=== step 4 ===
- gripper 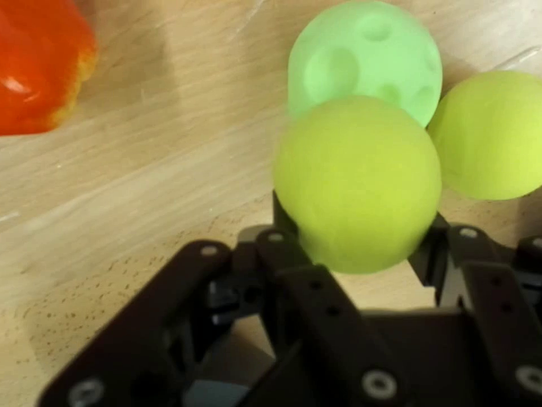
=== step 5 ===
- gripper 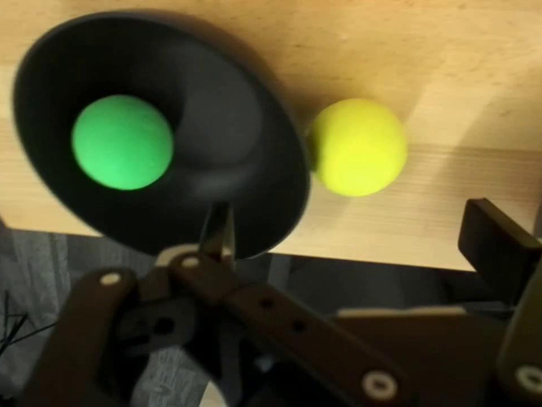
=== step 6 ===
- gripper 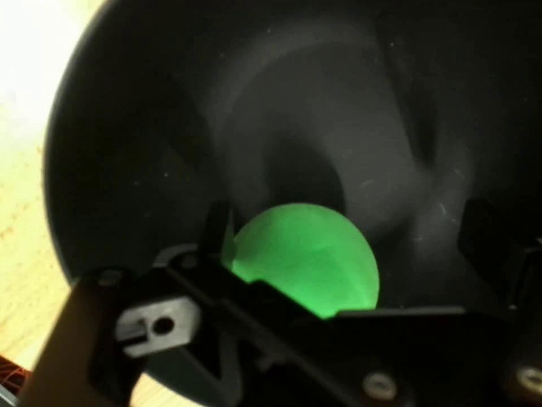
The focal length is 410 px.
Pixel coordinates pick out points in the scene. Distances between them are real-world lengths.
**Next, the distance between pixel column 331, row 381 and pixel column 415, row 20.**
Approximately 4.7in

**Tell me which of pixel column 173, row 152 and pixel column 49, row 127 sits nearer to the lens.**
Pixel column 49, row 127

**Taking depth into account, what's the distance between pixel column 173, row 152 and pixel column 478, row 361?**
Approximately 4.4in

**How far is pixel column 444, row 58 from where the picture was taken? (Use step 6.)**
Approximately 5.5in

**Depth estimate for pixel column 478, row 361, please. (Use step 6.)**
Approximately 3.2in

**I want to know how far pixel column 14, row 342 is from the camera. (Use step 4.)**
Approximately 10.3in

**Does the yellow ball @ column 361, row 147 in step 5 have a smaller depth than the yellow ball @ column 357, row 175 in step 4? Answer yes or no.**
No

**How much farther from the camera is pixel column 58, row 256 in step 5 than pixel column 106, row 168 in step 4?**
65.9in

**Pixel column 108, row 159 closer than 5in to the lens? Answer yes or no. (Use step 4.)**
No

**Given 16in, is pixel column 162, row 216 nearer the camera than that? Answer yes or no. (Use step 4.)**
Yes

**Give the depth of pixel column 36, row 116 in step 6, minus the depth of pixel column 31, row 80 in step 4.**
1.0in

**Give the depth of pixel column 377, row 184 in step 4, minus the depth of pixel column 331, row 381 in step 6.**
2.4in

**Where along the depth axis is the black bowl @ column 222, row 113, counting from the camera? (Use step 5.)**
Approximately 11.0in

